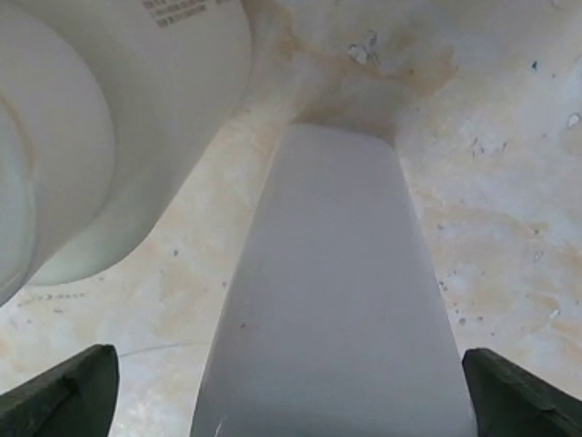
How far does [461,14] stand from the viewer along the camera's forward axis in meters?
0.220

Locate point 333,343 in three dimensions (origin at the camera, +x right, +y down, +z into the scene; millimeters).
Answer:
(7, 21, 103)

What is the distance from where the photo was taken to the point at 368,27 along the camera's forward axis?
22.4cm

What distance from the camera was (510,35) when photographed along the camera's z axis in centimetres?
22.1

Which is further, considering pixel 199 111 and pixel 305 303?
pixel 199 111

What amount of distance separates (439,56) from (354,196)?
0.086m

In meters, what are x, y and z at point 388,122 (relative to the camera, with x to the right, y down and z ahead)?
(0.037, -0.036, 0.237)

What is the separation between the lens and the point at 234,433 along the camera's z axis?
0.297 feet

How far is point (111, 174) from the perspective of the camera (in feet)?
0.371

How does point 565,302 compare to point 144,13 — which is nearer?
point 144,13

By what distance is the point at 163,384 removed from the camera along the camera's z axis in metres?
0.294

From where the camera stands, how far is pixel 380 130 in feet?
0.781

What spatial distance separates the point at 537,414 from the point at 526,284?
17.2 centimetres

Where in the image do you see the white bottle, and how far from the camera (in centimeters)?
(330, 354), 10.0 centimeters

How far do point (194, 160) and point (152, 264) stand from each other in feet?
0.394

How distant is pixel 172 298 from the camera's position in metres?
0.275

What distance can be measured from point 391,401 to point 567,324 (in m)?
0.202

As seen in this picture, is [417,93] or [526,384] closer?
[526,384]
